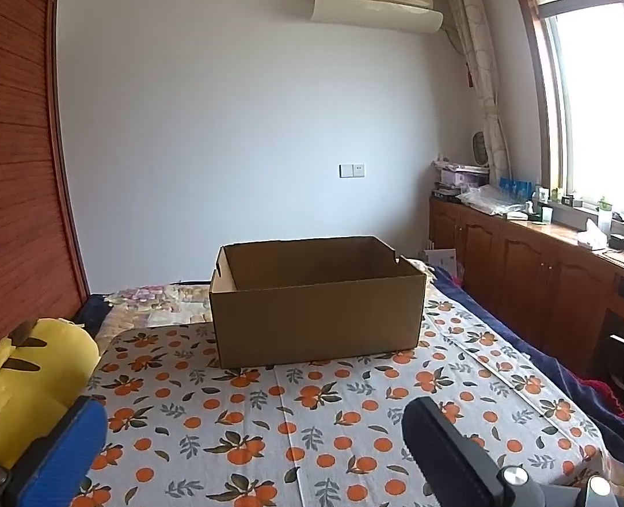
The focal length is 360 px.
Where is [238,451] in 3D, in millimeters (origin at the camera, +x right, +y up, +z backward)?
(-74, -210, -328)

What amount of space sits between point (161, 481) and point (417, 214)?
244.1 centimetres

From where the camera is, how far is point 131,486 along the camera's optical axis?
261mm

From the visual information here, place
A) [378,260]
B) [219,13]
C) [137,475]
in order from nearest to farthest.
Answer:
[137,475] < [378,260] < [219,13]

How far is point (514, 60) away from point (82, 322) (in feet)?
8.781

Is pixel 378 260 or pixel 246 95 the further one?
pixel 246 95

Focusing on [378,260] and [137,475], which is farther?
[378,260]

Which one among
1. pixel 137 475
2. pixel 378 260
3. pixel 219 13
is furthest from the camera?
pixel 219 13

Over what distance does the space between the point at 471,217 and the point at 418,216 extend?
522 millimetres

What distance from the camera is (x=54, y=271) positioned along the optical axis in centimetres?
95.7

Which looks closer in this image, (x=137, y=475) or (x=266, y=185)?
(x=137, y=475)

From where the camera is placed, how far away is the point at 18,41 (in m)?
0.678

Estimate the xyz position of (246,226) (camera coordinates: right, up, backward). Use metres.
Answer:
(-0.419, 0.177, -2.246)

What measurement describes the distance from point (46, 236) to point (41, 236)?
0.040 m

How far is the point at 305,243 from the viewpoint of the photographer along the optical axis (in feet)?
2.250

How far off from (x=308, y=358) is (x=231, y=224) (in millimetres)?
1828

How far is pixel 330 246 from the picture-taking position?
0.694 m

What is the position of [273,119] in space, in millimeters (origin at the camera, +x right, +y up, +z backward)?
(-219, 842, -2105)

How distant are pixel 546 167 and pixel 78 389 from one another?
2355mm

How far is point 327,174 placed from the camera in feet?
7.460

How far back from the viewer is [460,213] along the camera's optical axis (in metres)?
2.105

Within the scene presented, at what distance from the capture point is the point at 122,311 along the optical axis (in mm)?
1155

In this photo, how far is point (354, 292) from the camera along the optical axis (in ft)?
1.556
